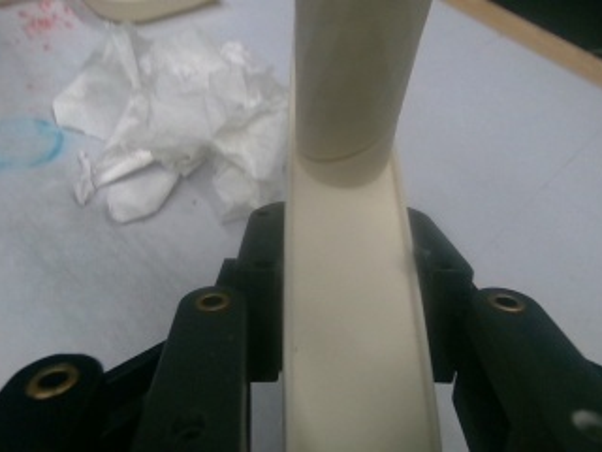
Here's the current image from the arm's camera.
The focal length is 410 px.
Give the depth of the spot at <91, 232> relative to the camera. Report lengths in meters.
0.203 m
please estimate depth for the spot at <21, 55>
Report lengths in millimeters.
277 mm
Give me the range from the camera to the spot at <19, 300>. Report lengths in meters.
0.179 m
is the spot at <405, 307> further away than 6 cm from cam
yes
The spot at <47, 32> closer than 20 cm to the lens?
no
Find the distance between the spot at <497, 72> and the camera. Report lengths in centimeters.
33.6 cm
